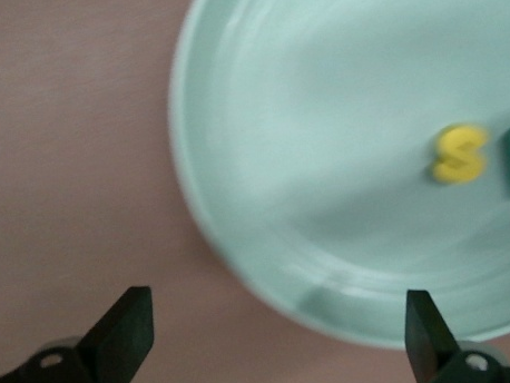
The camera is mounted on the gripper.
Operator: How far does the hand have to reach forward to get level with the pale mint-green round plate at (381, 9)? Use a full sentence.
Robot: The approach-axis offset between the TCP and the pale mint-green round plate is 1.0 in.
Operator: How far to the left or right of where the gripper is pointing is the pale mint-green round plate? Use a full sentence.
Robot: The lateral shift required before the jaws line up with the pale mint-green round plate is 1.6 in right.
Operator: In its own camera frame, must the tool tip rise or drop to point straight at the pale mint-green round plate? Use a full sentence.
Robot: To face the pale mint-green round plate head-on, the arm should shift in its camera frame up.
